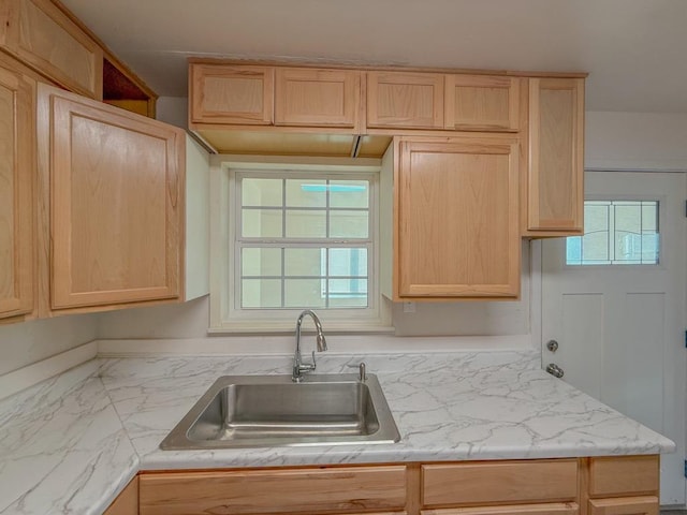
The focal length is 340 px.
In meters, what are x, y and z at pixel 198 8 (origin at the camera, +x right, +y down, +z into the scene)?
(-0.48, -0.83, 1.12)

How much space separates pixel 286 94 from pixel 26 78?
0.81 meters

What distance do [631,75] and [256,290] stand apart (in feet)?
6.80

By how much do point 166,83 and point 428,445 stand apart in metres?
1.84

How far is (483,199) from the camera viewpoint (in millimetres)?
1434

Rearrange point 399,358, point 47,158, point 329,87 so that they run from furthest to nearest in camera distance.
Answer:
point 399,358 → point 329,87 → point 47,158

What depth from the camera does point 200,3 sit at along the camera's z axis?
1107mm

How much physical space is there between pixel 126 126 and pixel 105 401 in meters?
1.07

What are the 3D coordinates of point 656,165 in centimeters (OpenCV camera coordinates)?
(173, -51, 187)

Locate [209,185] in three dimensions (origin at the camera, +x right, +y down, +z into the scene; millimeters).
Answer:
(-677, -367, 1710)

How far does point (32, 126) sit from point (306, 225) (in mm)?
1156

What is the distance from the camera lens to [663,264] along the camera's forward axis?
1886mm

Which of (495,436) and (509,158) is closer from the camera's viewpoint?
(495,436)

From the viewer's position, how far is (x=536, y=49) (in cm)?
132

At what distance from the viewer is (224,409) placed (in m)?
1.50

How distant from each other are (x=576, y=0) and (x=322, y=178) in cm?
123

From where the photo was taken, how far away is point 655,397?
1891 mm

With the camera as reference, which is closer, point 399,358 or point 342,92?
point 342,92

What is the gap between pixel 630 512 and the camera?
3.59 feet

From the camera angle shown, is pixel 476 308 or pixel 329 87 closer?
pixel 329 87

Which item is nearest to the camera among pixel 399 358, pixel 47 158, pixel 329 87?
pixel 47 158

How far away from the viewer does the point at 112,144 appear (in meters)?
1.19

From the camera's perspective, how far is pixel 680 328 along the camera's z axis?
190cm
